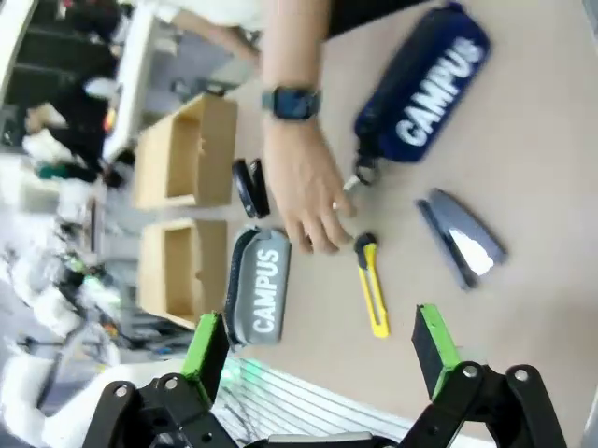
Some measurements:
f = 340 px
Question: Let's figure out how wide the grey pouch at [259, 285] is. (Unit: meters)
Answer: roughly 0.098 meters

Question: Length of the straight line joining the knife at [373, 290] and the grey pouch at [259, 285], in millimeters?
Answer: Around 215 millimeters, point to point.

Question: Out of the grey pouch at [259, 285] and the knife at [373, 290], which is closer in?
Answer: The knife sits closer.

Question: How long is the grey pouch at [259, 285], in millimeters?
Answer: It's 208 millimeters long.

